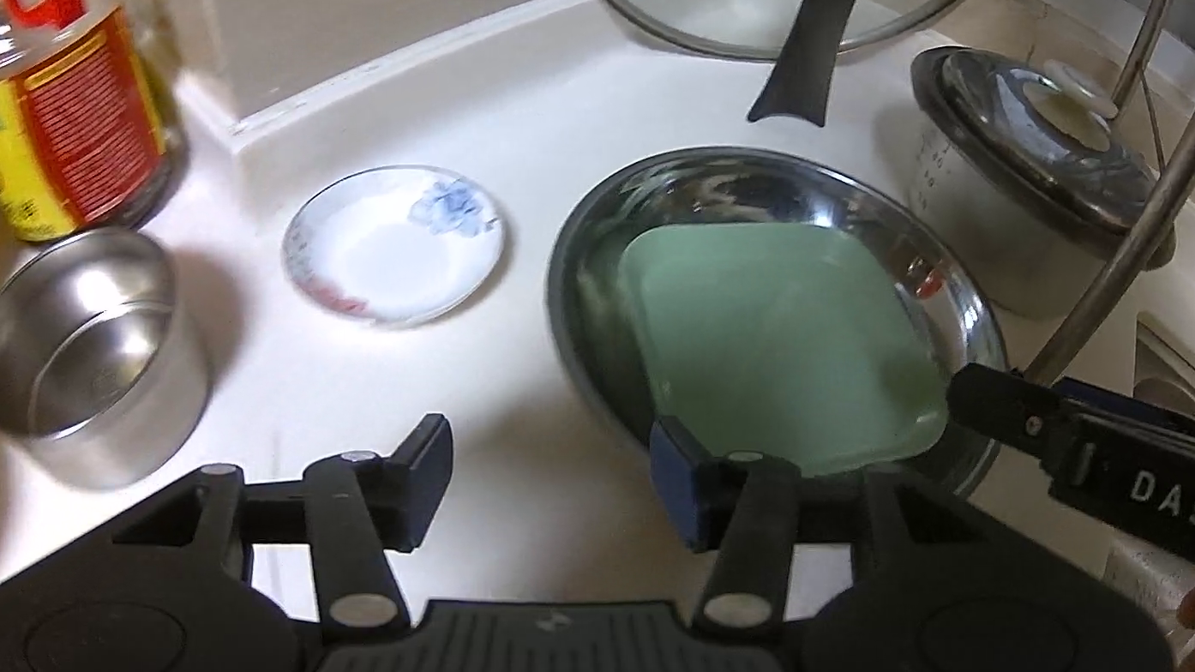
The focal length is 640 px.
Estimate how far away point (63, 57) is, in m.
0.223
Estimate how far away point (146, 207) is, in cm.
30.8
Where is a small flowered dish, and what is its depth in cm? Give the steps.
Location: (388, 245)
Edges: (283, 245), (503, 245)
Size in pixels = 503 - 283 = 220 px
Physical size ≈ 10.3 cm
Depth = focal length · physical size / size in pixels = 640 · 10.3 / 220 = 30.0 cm
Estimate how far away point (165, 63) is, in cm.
33.1
